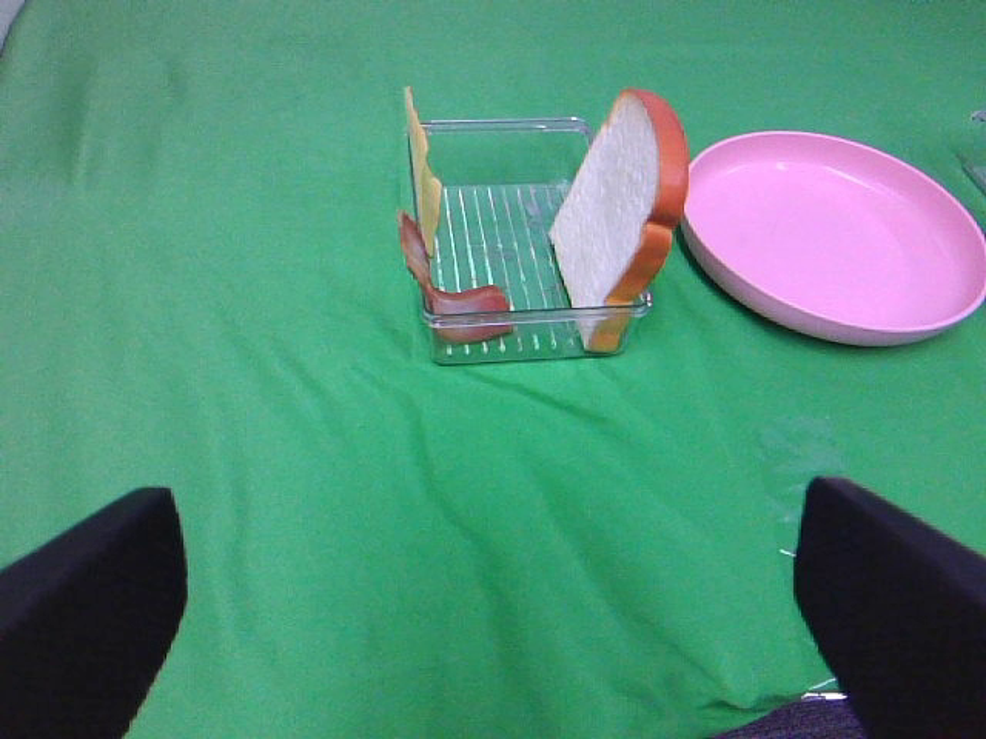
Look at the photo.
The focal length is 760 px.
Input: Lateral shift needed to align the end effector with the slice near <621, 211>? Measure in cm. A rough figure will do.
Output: right by 8 cm
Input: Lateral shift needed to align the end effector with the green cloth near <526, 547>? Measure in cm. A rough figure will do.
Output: right by 2 cm
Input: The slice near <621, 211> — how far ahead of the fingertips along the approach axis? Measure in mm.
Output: 325 mm
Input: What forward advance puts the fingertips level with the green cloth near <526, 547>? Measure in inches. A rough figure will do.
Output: 9 in
